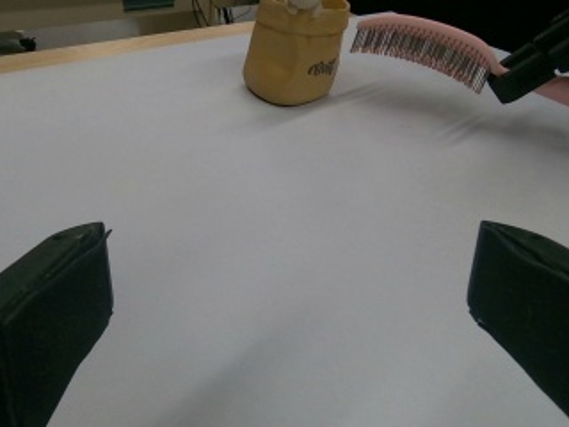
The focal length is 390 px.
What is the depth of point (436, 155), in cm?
30.3
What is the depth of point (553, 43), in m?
0.312
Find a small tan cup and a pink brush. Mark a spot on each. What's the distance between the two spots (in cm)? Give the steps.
Small tan cup: at (297, 40), depth ≈ 29.9 cm
Pink brush: at (415, 40), depth ≈ 31.3 cm
Offset across the image ≈ 9.8 cm
Depth offset = 31.3 − 29.9 = 1.4 cm
Straight-line distance = √(offset across the image² + depth offset²) = √(9.8² + 1.4²) = 9.9 cm
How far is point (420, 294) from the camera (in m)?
0.195
